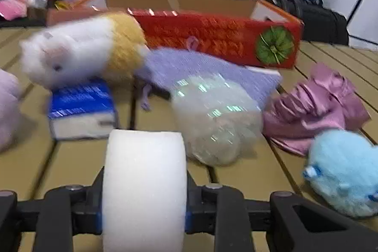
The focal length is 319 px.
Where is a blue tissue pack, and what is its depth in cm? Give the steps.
Position in the image: (82, 108)
Opposite edges: (49, 119), (114, 105)
Size in the image = sqrt((114 - 49)^2 + (119 - 105)^2) = 66 px
True size: about 5.4 cm
Depth = focal length * true size / size in the image = 319 * 5.4 / 66 = 26.1 cm
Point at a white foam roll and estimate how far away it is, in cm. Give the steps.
Position in the image: (143, 185)
Opposite edges: (102, 193), (187, 197)
Size in the image = sqrt((187 - 102)^2 + (197 - 193)^2) = 85 px
True size: about 2.9 cm
Depth = focal length * true size / size in the image = 319 * 2.9 / 85 = 10.9 cm
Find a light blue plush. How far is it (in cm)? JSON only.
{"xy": [356, 172], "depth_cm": 16.3}
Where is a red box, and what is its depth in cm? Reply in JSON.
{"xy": [220, 38], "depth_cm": 42.0}
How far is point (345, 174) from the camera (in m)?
0.167
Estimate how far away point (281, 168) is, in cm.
22.5
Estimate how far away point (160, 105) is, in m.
0.315
